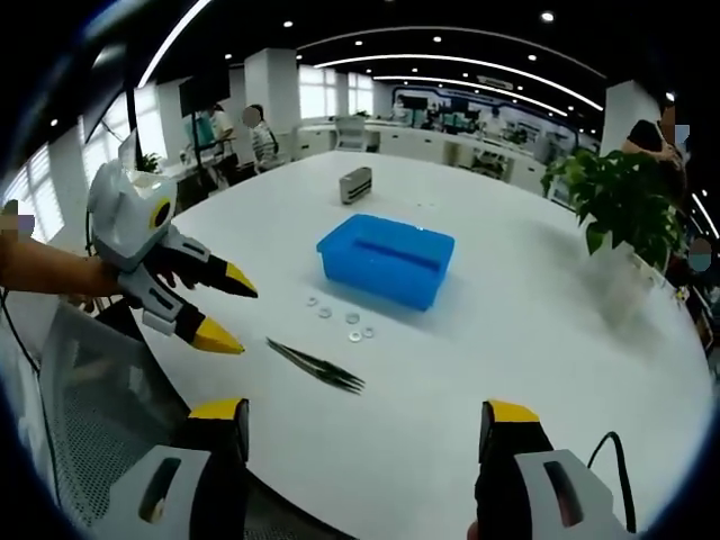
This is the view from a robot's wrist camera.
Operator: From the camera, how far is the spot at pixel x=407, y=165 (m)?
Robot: 0.864
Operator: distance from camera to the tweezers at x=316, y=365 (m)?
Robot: 0.236
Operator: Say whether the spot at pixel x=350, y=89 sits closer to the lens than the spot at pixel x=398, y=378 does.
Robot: no
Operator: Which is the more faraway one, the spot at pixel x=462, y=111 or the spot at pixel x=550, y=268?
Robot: spot at pixel x=462, y=111
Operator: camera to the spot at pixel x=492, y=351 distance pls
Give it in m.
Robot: 0.244
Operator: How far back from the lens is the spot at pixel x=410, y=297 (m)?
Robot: 0.284
